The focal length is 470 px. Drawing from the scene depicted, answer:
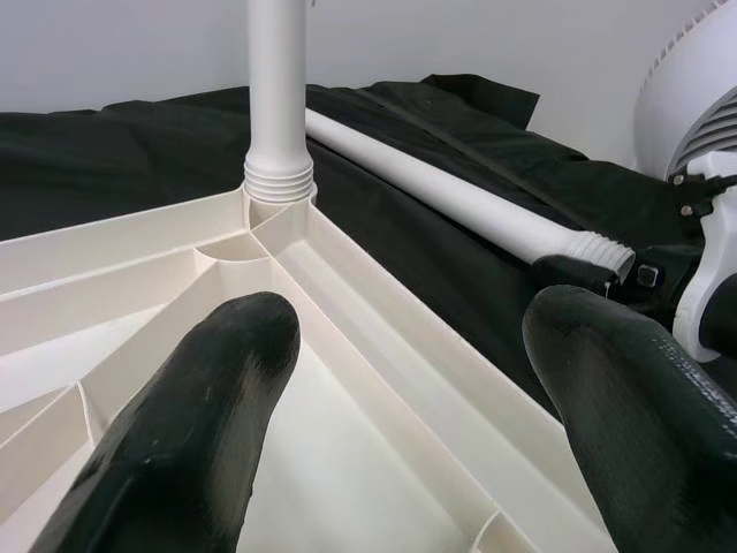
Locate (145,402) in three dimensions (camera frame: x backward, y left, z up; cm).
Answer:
(-6.2, 3.0, -1.7)

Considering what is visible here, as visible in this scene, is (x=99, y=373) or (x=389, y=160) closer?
(x=99, y=373)

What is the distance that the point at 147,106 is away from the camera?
53.2 centimetres

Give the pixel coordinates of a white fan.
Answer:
(698,92)

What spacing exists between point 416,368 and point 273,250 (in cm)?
13.0

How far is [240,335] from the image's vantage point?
0.250 feet

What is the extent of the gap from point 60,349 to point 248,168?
16.0 cm

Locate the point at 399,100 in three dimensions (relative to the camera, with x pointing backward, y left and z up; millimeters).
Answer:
(-679, -39, 252)

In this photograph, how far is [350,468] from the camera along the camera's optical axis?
20.7 cm

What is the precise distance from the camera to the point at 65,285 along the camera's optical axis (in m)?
0.256

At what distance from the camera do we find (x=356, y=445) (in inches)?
8.52

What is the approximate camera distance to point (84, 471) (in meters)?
0.057

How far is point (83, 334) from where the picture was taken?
24.9cm

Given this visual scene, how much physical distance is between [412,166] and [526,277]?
0.151 meters

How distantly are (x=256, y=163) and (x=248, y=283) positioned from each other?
9.0cm

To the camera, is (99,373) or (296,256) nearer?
(99,373)

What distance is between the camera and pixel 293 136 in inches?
12.30

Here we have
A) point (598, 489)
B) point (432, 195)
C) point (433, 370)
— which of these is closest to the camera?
point (598, 489)
